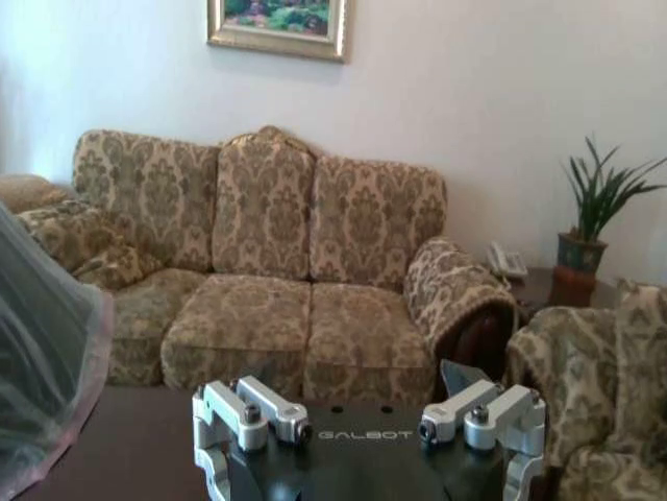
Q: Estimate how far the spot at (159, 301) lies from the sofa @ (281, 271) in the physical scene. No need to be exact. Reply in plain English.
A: My estimate is 0.6 m.
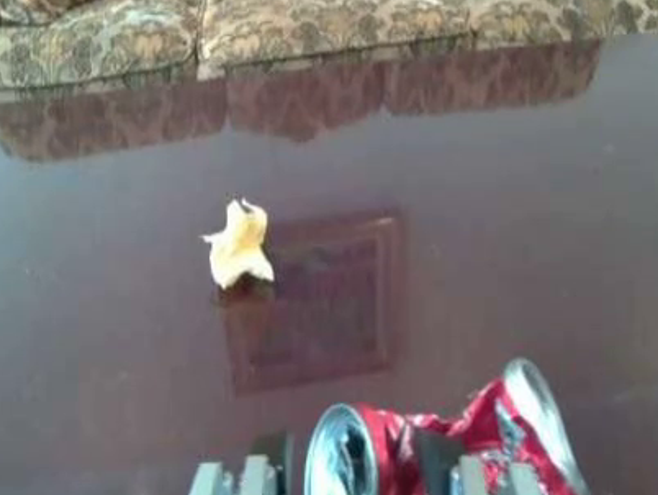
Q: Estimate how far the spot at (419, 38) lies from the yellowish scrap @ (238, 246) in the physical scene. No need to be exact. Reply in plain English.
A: My estimate is 0.8 m.
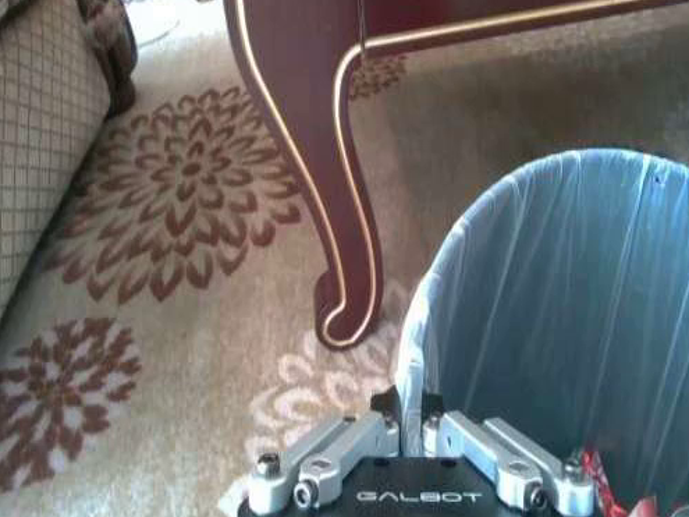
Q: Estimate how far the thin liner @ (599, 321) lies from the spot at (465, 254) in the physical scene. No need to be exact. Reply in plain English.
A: My estimate is 0.1 m.
